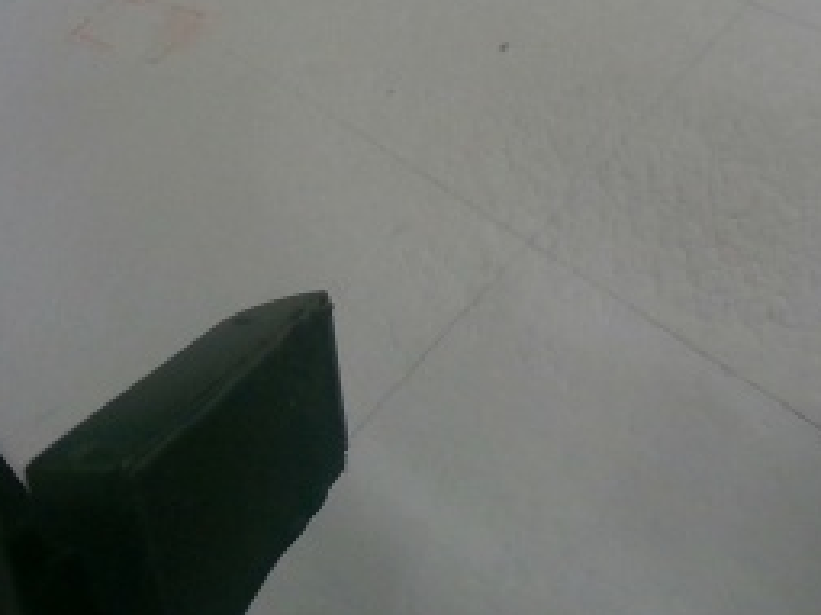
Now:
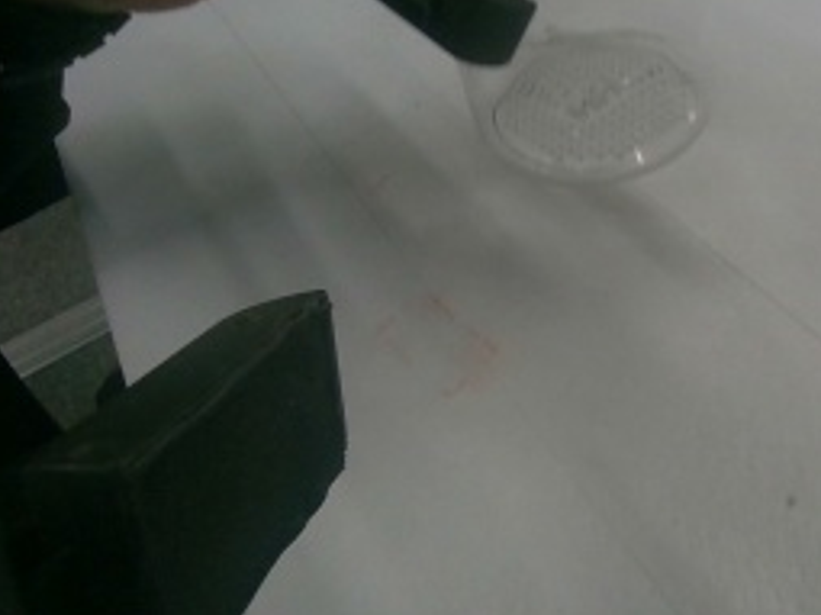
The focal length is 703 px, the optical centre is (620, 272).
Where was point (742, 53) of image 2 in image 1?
out of view
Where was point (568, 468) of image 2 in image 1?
[284, 86]
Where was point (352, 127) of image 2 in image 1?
out of view
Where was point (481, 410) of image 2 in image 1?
[190, 66]
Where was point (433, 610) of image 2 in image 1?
[153, 230]
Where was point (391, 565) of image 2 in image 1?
[106, 209]
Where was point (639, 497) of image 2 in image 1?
[357, 88]
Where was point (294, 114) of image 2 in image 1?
out of view
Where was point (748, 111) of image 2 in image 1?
out of view
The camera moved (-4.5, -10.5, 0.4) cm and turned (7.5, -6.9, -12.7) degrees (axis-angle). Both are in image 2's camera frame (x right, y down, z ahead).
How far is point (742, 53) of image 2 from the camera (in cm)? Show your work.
Match in image 1: out of view, so can't triangulate
Depth ≈ 34.4 cm
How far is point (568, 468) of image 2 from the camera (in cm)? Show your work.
Match in image 1: (284, 86)
Lens distortion: small
Corrected for the turn = (284, 86) rotated by (-7.5, 6.9, 12.7) degrees = (425, 132)
Disparity in y = 132 − 468 = -336 px
Pixels from centre = 132 − 272 = -140 px
Depth = (focal length × move down − pixels from centre × move ahead) ÷ disparity = (703 × (-10.5) − (-140) × 0.4) ÷ (-336) = (-7381.5 − (-56)) ÷ (-336) = -7325.5 ÷ (-336) = 21.8 cm
